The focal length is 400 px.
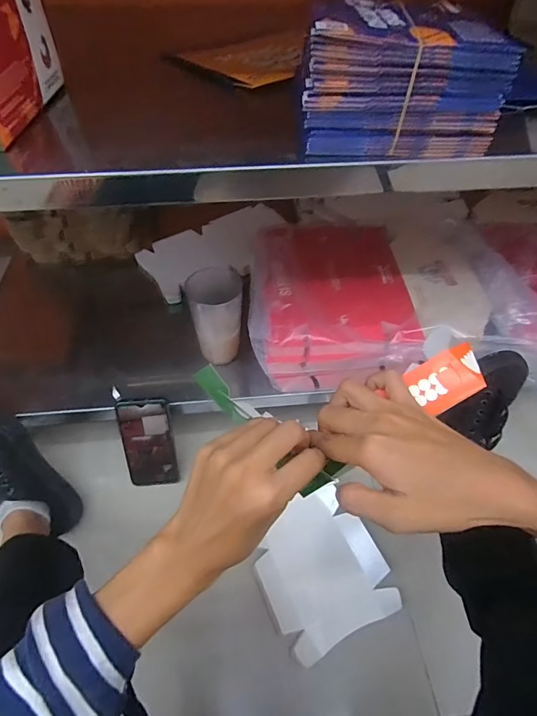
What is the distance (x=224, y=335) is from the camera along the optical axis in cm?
62.1

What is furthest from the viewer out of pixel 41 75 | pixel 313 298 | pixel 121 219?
pixel 121 219

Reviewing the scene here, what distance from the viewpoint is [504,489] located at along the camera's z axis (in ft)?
0.73

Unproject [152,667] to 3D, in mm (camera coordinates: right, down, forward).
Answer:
(-142, 378, 501)

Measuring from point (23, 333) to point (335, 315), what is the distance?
1.791 ft

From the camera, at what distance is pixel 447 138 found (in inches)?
13.63

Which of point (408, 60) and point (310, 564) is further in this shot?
point (310, 564)

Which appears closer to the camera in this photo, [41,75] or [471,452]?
[471,452]

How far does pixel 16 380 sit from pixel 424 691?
28.48 inches

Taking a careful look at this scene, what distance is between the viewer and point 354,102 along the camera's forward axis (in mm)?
333

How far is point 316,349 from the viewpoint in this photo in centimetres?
58.9

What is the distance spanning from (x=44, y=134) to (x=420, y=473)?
1.530 feet

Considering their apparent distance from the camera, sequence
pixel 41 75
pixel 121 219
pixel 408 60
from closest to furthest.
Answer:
pixel 408 60 < pixel 41 75 < pixel 121 219

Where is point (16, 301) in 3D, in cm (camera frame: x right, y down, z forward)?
(-47.8, -10.8, 76.1)

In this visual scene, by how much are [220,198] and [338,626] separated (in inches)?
23.74

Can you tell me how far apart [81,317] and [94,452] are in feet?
0.86

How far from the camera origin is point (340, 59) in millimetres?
316

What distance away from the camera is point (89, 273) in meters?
0.82

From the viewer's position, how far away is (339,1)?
36.8 centimetres

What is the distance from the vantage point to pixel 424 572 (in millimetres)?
564

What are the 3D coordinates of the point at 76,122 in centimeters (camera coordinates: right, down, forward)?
(-22.7, -27.9, 46.9)

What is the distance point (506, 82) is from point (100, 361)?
0.67 m
